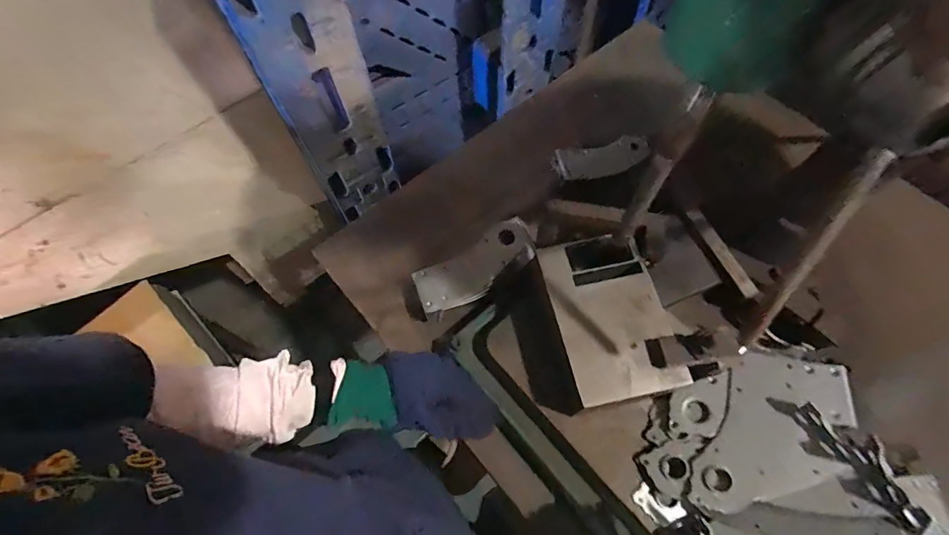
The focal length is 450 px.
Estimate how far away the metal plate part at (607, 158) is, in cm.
73.5
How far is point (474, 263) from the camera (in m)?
0.618
